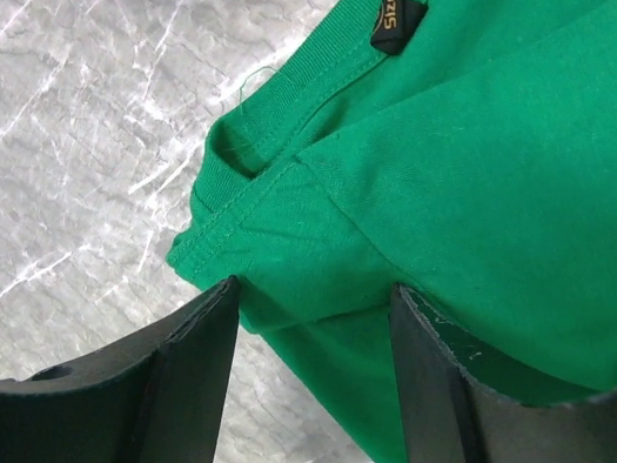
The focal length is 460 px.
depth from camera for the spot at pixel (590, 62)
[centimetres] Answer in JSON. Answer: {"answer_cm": 12}
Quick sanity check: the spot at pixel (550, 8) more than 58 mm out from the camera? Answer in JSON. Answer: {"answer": true}
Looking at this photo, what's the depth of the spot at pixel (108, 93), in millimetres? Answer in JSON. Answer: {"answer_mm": 197}
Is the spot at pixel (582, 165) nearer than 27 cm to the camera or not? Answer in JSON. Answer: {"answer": true}
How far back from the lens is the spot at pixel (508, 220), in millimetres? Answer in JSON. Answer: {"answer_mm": 130}
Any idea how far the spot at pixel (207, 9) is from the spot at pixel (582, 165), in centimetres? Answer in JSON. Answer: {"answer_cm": 14}
